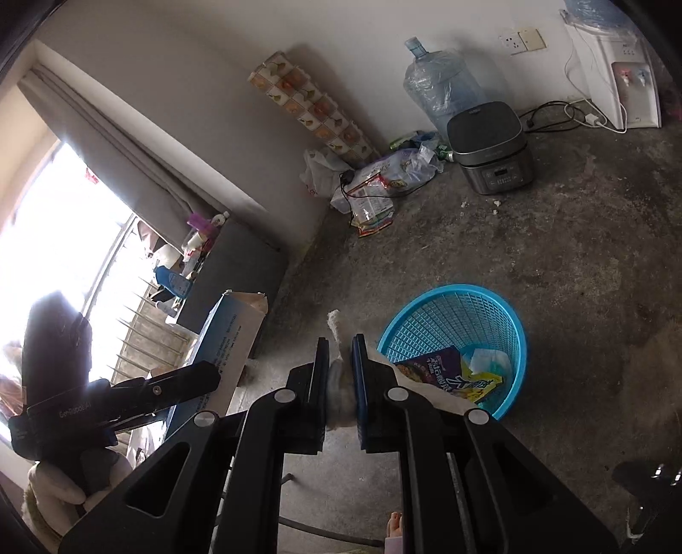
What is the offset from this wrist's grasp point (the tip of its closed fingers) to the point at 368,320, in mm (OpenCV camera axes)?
(87, 83, 657)

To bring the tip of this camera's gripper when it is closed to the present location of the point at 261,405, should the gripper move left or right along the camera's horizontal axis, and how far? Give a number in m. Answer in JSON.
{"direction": "left", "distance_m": 0.026}

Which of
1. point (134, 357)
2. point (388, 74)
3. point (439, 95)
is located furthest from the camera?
point (134, 357)

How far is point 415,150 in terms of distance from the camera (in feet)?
3.120

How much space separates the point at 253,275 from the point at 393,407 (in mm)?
1217

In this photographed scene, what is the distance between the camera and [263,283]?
48.90 inches

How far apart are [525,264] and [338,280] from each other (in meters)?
0.660

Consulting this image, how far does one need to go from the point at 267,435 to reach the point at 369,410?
0.032m

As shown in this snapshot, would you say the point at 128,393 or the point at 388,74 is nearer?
the point at 128,393

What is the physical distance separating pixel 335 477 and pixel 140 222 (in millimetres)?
1718

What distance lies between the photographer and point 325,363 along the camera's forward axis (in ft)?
0.333

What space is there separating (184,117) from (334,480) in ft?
4.853

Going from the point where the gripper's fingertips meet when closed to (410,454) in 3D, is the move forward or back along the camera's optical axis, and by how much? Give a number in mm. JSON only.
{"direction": "back", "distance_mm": 75}

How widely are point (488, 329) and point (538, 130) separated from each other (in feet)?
2.642

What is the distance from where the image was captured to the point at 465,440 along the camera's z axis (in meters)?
0.060

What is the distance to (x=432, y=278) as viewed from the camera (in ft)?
2.288

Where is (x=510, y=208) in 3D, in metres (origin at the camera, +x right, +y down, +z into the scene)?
(0.486, -0.206, 0.608)

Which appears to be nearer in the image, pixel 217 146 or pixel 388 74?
pixel 388 74

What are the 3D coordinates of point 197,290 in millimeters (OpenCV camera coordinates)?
(-598, 41, 996)

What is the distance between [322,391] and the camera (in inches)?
3.38

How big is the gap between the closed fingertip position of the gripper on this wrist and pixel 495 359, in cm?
46.4

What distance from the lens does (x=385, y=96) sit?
3.230 ft

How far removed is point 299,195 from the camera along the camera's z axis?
126.8 centimetres

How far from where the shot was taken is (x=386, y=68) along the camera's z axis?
844 mm

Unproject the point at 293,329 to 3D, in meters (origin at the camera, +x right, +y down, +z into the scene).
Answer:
(-0.182, 0.194, 1.033)

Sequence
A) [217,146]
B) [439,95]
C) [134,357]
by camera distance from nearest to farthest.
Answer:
[439,95], [217,146], [134,357]

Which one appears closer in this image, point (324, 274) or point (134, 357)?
point (324, 274)
